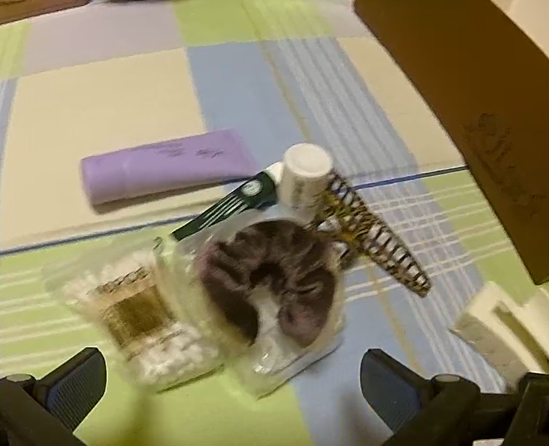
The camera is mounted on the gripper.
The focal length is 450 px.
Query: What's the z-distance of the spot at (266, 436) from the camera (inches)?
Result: 7.8
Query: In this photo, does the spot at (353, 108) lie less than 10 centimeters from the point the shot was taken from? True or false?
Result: False.
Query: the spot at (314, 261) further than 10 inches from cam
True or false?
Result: False.
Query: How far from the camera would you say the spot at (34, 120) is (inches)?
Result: 11.5
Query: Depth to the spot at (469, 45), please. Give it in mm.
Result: 298
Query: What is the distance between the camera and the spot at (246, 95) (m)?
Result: 0.335
